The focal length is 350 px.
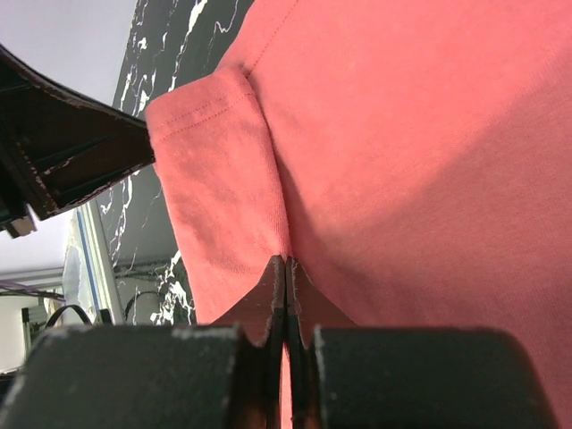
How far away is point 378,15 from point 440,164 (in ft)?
0.19

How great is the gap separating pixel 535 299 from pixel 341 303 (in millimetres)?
67

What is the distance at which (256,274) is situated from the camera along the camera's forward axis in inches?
6.60

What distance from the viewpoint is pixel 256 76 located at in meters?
0.17

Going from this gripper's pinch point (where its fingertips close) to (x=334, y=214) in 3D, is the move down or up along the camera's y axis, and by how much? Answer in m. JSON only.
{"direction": "up", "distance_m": 0.021}

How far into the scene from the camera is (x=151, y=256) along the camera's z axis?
307 mm

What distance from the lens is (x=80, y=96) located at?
0.18m

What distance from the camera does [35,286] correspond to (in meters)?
0.66

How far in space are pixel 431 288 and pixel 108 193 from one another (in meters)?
0.39

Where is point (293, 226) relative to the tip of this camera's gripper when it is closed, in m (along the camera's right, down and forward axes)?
(0.004, -0.016, 0.007)

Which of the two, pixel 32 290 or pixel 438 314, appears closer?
pixel 438 314

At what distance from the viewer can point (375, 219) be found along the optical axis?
12.7 cm

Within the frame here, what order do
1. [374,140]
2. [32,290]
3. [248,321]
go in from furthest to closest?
1. [32,290]
2. [374,140]
3. [248,321]

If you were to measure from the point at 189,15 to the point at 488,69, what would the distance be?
20.9 cm

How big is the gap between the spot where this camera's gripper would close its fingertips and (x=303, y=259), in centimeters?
0.9

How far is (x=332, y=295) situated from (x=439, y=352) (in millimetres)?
112

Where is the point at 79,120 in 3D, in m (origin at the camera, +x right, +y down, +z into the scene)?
(-0.108, -0.051, 0.179)

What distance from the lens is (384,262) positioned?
0.409 ft

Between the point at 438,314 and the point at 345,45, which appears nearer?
the point at 438,314

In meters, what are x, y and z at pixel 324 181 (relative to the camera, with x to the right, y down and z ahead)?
(0.014, -0.015, 0.144)

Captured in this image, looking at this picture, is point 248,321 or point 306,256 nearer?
point 248,321

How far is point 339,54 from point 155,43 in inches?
8.21

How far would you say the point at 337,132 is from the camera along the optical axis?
0.14 m

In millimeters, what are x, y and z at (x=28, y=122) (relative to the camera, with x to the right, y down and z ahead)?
(-124, -45, 163)

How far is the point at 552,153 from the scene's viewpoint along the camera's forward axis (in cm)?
8.8

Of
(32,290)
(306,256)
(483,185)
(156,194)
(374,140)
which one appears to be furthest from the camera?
(32,290)

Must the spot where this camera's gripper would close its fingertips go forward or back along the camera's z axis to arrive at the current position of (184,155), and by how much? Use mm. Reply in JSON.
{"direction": "forward", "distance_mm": 34}
